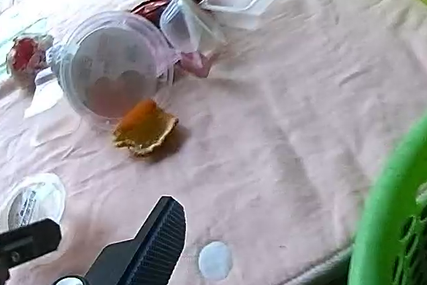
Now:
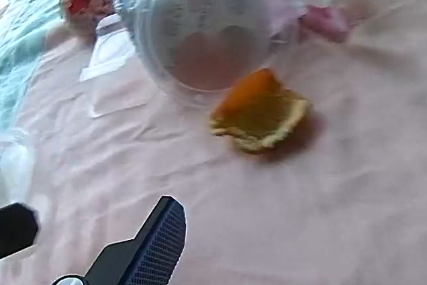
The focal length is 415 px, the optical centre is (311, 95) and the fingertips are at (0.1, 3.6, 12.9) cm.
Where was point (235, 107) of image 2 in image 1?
[128, 126]
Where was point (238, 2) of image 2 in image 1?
[131, 53]
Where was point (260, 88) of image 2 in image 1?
[146, 113]
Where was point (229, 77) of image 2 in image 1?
[127, 107]
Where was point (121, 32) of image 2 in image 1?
[53, 81]
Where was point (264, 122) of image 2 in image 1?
[149, 135]
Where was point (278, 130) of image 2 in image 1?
[158, 139]
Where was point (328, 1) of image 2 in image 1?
[196, 48]
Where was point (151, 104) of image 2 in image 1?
[76, 132]
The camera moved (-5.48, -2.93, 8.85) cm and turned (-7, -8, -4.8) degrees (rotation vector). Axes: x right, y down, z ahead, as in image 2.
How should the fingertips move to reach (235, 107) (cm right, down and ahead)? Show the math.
Match in image 1: (128, 126)
Lens distortion: large, but it has little effect on this depth
Corrected for the turn = (128, 126) rotated by (7, 8, 4.8) degrees = (194, 63)
Shift in y = 63 - 107 = -44 px
Pixels from centre = 63 - 95 = -32 px
Depth = (focal length * move down - pixels from centre * move ahead) / shift = (415 * (-2.93) - (-32) * 8.85) / (-44) = (-1215.95 - (-283.2)) / (-44) = -932.75 / (-44) = 21.2 cm
Right of the camera = (x - centre x) * depth / focal length = (235 - 311) * 21.2 / 415 = -3.9 cm
Down from the camera = (y - centre y) * depth / focal length = (107 - 95) * 21.2 / 415 = 0.6 cm
Offset = (right, down, depth) - fingertips = (-3.9, 0.6, 21.2) - (0.1, 3.6, 12.9) = (-4.0, -3.0, 8.3) cm
Between the fingers? no
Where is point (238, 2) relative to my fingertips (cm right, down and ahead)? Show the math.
Match in image 1: (131, 53)
Lens distortion: too large to triangulate
Depth ≈ 24.2 cm
Right of the camera ≈ -4.4 cm
Down from the camera ≈ -5.6 cm
Offset = (right, down, depth) - fingertips = (-4.4, -5.6, 24.2) - (0.1, 3.6, 12.9) = (-4.5, -9.2, 11.3) cm
Between the fingers? no
